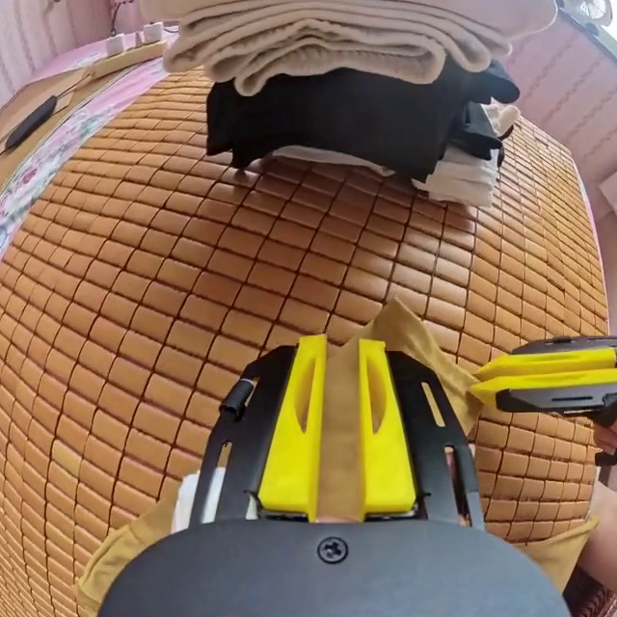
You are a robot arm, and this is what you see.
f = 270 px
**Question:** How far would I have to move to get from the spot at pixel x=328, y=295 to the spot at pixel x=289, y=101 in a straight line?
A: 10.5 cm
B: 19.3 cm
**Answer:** B

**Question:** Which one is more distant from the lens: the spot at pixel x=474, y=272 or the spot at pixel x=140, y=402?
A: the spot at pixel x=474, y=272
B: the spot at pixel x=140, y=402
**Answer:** A

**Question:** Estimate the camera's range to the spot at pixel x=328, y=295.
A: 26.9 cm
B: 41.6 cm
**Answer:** A

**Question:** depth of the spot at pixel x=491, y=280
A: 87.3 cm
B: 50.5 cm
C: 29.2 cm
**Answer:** C

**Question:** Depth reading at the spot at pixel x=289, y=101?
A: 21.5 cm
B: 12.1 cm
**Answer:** A

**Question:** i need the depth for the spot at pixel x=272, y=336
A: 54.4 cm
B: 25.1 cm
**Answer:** B

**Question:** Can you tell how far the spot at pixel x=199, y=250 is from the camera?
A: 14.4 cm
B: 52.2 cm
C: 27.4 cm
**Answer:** C

